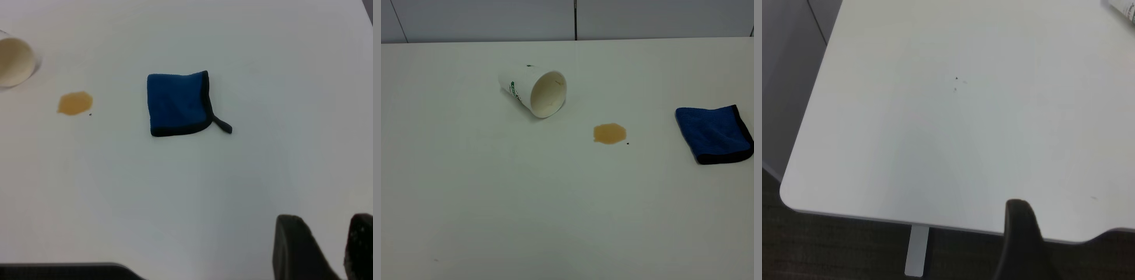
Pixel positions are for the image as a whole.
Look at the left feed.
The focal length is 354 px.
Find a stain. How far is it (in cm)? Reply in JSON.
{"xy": [75, 103], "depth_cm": 61.0}
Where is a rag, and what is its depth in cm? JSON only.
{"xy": [175, 105], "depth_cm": 58.2}
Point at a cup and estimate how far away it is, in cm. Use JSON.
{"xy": [14, 61], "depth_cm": 63.4}
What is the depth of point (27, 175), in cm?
54.1
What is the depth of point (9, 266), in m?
0.470
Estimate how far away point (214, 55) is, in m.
0.650
